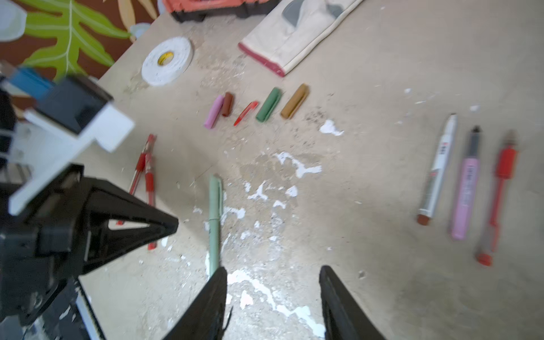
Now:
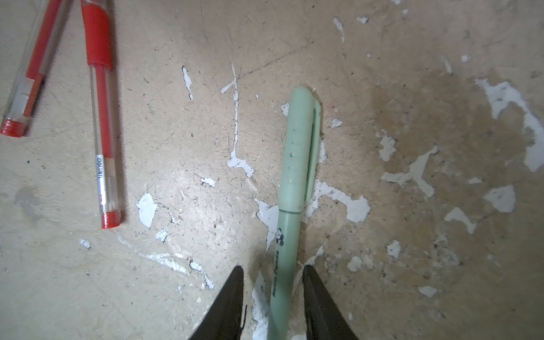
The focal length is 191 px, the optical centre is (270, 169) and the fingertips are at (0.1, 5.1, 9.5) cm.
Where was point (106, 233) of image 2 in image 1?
[149, 254]
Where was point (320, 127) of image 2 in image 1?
[222, 187]
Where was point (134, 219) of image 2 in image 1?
[159, 245]
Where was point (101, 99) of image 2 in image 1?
[149, 202]
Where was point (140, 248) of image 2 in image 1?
[162, 257]
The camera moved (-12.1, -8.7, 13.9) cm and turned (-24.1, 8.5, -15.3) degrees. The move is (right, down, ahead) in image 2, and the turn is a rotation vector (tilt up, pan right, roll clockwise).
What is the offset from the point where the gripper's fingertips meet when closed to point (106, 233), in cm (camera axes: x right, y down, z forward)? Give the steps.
Same point in image 1: (149, 254)
Lens distortion: small
Corrected for the turn = (149, 254) rotated by (24.1, -8.5, 15.3) degrees = (105, 134)
Shift in y = 134 - 233 = -99 px
Pixels from centre = 134 - 169 = -35 px
Depth = (focal length * move down - pixels from centre * move ahead) / shift = (191 * (-8.7) - (-35) * 13.9) / (-99) = (-1661.7 - (-486.5)) / (-99) = -1175.2 / (-99) = 11.9 cm
Right of the camera: about -10.3 cm
Down from the camera: about 3.7 cm
From the fingertips = (right, down, depth) - fingertips = (-10.3, 3.7, 11.9) - (0.1, 5.1, 9.5) = (-10.4, -1.4, 2.4) cm
Between the fingers? no
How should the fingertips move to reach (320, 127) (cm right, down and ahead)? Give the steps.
Same point in image 1: (222, 187)
Lens distortion: small
Corrected for the turn = (222, 187) rotated by (24.1, -8.5, 15.3) degrees = (194, 84)
Shift in x = 194 - 320 = -126 px
Pixels from centre = 194 - 270 = -76 px
Depth = (focal length * move right - pixels from centre * move ahead) / shift = (191 * (-12.1) - (-76) * 13.9) / (-126) = (-2311.1 - (-1056.4)) / (-126) = -1254.7 / (-126) = 10.0 cm
Right of the camera = (x - centre x) * depth / focal length = (320 - 270) * 10.0 / 191 = 2.6 cm
Down from the camera = (y - centre y) * depth / focal length = (127 - 169) * 10.0 / 191 = -2.2 cm
From the fingertips = (right, down, depth) - fingertips = (2.6, -2.2, 10.0) - (0.1, 5.1, 9.5) = (2.5, -7.3, 0.5) cm
Between the fingers? no
